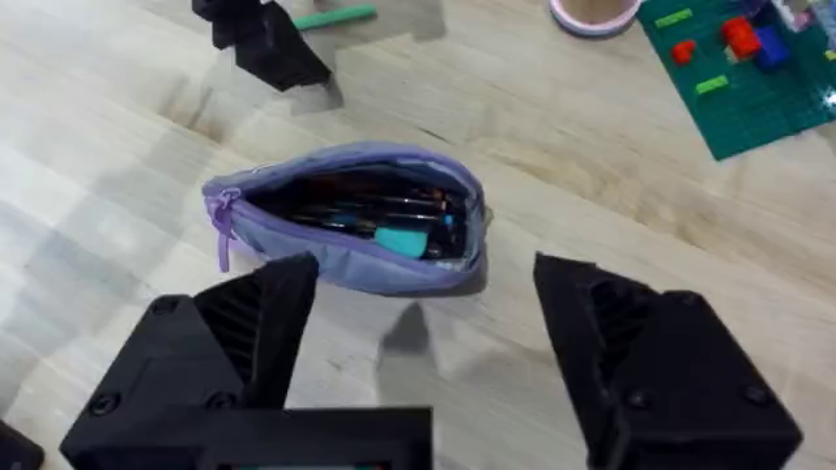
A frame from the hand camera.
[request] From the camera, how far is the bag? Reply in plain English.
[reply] The depth is 31.8 centimeters.
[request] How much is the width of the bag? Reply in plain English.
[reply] Approximately 9.7 centimeters.
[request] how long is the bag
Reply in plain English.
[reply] Best guess, 19.0 centimeters.
